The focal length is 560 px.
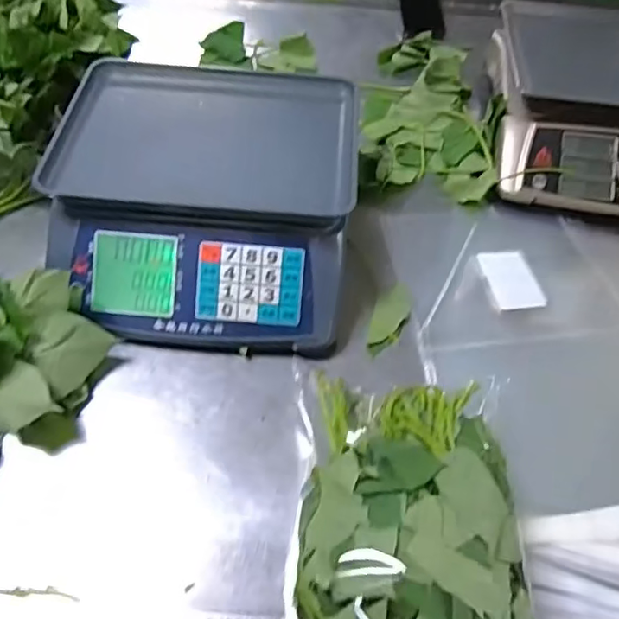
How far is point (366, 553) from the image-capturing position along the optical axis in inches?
15.48

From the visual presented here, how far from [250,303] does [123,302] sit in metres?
0.14

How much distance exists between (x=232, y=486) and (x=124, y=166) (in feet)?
1.24

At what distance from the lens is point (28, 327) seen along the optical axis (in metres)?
0.55

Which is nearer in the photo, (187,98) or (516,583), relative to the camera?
(516,583)

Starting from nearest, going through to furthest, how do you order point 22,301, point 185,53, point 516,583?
point 516,583 → point 22,301 → point 185,53

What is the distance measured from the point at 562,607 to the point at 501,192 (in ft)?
1.60

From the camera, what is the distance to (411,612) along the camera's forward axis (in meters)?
0.38

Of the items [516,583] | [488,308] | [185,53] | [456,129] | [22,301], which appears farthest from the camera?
[185,53]

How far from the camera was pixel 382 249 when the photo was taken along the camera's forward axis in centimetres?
69.7

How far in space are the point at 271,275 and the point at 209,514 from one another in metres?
0.24

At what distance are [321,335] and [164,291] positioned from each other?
17.3 centimetres

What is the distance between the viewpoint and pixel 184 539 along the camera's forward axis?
20.15 inches

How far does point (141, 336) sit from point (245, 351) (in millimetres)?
111

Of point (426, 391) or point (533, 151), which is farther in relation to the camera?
point (533, 151)

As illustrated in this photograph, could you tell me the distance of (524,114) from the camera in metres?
0.74

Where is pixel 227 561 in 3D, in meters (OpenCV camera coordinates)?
(-0.073, 0.224, 0.497)

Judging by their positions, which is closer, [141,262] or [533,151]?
[141,262]

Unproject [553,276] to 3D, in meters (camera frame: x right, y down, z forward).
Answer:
(0.298, -0.041, 0.683)

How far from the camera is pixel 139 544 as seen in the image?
50.7 cm

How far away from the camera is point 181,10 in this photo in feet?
3.21

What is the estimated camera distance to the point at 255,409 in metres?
0.58

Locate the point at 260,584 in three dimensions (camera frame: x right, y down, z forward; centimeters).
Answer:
(-4.2, 23.8, 48.4)
